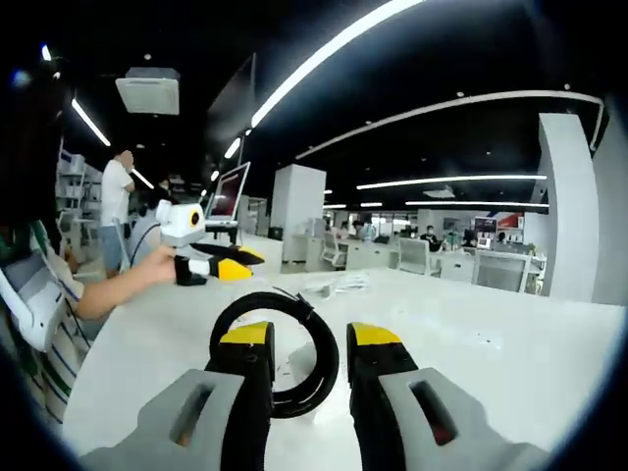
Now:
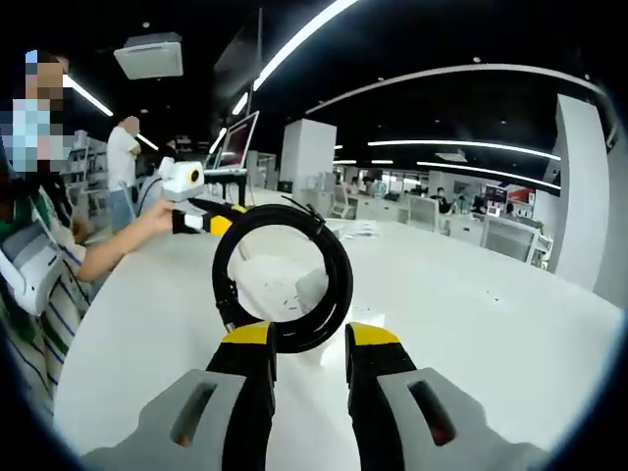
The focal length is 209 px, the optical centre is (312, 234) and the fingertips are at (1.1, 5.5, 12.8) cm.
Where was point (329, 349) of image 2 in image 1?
[321, 411]
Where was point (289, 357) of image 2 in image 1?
[284, 421]
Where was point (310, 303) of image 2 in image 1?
[302, 374]
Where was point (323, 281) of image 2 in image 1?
[312, 355]
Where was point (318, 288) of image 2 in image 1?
[308, 362]
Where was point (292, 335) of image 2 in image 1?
[286, 402]
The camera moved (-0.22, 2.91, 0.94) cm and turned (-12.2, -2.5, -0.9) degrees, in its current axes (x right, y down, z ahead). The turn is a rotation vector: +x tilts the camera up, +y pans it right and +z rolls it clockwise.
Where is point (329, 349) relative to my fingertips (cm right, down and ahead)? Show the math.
Same point in image 1: (321, 411)
Lens distortion: too large to triangulate
Estimated depth ≈ 18.3 cm
Right of the camera ≈ 1.7 cm
Down from the camera ≈ 11.3 cm
Offset = (right, down, depth) - fingertips = (1.7, 11.3, 18.3) - (1.1, 5.5, 12.8) = (0.6, 5.8, 5.5) cm
Between the fingers? no
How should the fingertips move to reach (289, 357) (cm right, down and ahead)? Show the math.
Same point in image 1: (284, 421)
Lens distortion: too large to triangulate
Estimated depth ≈ 16.9 cm
Right of the camera ≈ -2.1 cm
Down from the camera ≈ 11.4 cm
Offset = (right, down, depth) - fingertips = (-2.1, 11.4, 16.9) - (1.1, 5.5, 12.8) = (-3.2, 5.9, 4.1) cm
Between the fingers? no
